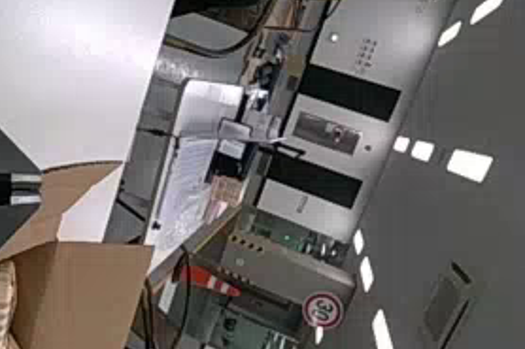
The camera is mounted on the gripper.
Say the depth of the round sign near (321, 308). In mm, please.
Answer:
4740 mm
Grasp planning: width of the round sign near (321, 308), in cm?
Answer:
45.1 cm
